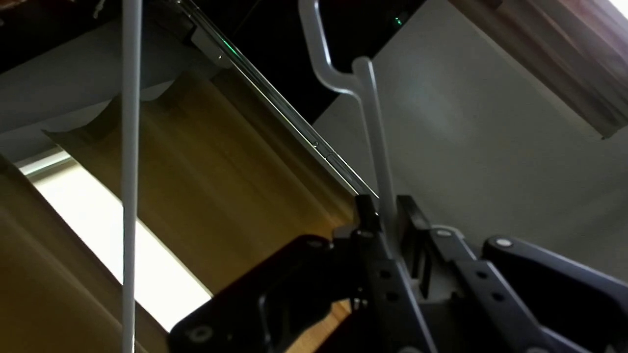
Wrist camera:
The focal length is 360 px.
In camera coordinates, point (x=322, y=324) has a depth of 1.39 m.
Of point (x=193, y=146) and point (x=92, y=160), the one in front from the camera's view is point (x=92, y=160).
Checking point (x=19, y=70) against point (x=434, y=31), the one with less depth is point (x=19, y=70).
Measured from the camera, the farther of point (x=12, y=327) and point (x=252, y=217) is point (x=252, y=217).
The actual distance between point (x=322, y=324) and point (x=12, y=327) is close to 0.94 m.
